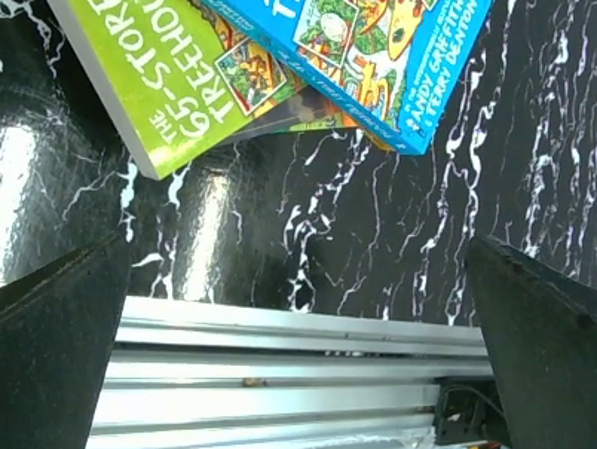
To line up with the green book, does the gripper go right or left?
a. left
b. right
a. left
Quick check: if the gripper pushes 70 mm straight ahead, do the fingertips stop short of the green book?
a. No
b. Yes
b. Yes
